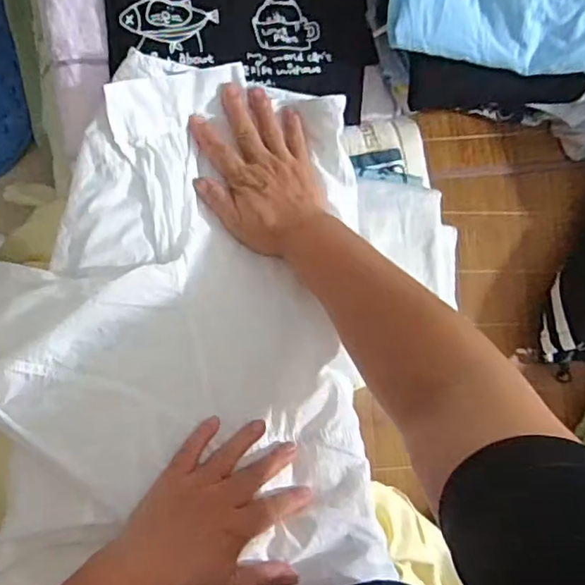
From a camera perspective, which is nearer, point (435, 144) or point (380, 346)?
point (380, 346)

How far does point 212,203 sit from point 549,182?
412 millimetres

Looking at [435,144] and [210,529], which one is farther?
[435,144]

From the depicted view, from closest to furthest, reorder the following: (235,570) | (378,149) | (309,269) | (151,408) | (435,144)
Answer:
(235,570)
(151,408)
(309,269)
(378,149)
(435,144)

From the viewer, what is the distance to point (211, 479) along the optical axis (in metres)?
0.405

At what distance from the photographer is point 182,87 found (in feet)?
1.700

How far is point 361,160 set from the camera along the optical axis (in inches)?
23.04

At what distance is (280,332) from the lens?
48.3cm

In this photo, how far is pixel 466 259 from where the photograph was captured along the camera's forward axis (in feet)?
2.213

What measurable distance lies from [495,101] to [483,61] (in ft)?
0.431

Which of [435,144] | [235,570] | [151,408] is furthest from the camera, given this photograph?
[435,144]

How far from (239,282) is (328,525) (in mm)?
209

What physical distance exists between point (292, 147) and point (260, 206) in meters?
0.077

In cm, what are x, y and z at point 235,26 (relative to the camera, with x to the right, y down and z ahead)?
(-5.7, -25.2, 54.8)

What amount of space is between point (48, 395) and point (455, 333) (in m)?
0.289

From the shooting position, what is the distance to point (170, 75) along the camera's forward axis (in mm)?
510

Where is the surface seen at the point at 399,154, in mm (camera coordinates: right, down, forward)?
(102, -136, 592)

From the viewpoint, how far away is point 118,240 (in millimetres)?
469

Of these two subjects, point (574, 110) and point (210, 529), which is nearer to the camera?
point (210, 529)

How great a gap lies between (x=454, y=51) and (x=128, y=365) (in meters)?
0.405

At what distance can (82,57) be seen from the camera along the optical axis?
0.513m

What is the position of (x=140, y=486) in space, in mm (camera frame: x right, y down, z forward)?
(-111, 142, 395)

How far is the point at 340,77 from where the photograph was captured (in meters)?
0.579
